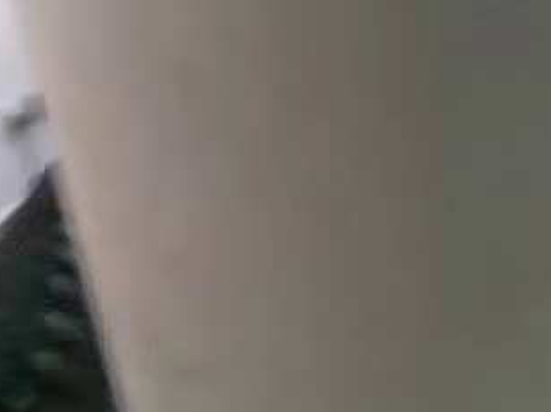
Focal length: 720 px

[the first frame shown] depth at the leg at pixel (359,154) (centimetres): 4.2
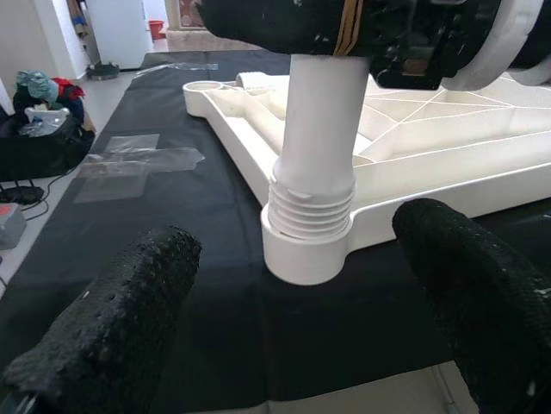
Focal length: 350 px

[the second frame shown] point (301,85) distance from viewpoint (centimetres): 16.7
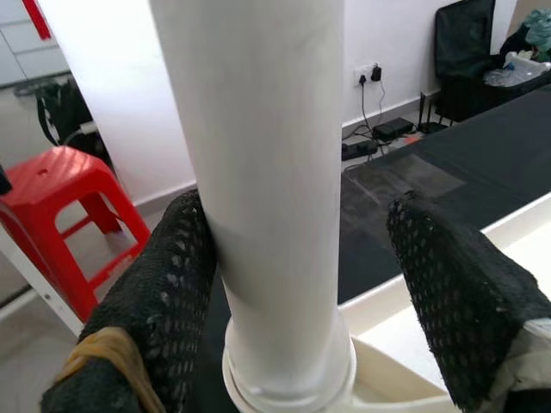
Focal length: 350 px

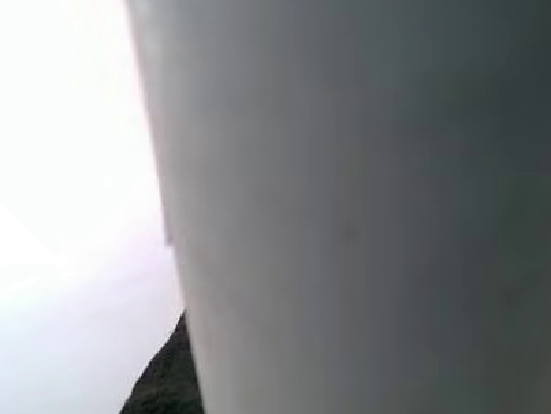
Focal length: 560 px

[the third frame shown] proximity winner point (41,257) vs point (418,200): point (418,200)
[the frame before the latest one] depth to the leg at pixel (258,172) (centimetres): 7.1
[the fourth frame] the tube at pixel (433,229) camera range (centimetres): 5.4
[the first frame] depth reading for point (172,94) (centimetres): 4.4
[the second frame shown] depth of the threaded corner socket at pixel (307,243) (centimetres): 21.3
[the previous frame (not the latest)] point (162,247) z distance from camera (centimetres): 7.1
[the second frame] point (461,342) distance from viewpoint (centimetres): 7.2
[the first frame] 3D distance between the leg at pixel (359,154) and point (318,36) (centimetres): 0.7
